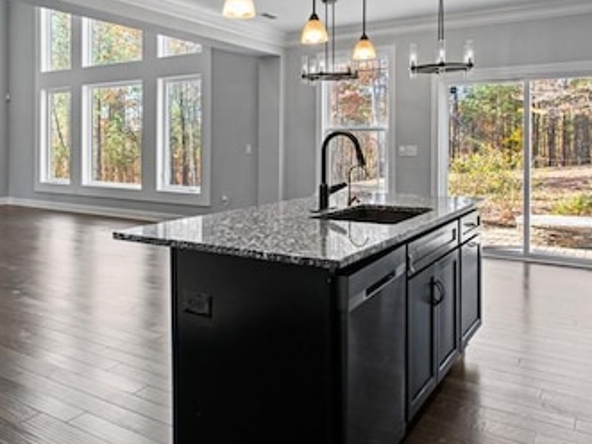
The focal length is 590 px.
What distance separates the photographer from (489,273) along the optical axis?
606cm

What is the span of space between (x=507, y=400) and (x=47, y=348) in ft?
8.36

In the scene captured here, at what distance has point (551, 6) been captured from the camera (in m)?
6.24

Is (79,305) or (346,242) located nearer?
(346,242)

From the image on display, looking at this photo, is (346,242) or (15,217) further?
(15,217)

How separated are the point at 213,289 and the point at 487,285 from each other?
401cm

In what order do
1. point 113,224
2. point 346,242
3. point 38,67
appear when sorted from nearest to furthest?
point 346,242 < point 113,224 < point 38,67

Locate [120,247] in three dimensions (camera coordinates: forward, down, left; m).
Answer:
(6.60, 0.29, 2.01)

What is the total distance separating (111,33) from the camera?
961 centimetres

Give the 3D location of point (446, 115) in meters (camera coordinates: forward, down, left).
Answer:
(6.93, -1.23, -1.68)

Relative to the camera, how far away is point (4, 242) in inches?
272

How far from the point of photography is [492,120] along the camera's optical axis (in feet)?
22.1

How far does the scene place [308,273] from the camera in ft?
6.14

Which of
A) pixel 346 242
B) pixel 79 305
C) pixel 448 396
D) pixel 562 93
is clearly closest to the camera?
pixel 346 242

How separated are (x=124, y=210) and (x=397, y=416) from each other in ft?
25.6

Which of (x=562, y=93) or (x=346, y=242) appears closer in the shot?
(x=346, y=242)

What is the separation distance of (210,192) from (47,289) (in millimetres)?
4023

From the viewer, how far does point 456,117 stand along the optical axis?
6.90 meters

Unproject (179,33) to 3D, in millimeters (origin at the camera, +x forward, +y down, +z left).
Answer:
(6154, -2048, 1262)

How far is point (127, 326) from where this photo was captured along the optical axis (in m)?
3.95

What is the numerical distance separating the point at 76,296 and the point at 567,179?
4979 millimetres

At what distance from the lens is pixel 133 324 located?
13.1 feet

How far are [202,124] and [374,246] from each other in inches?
276
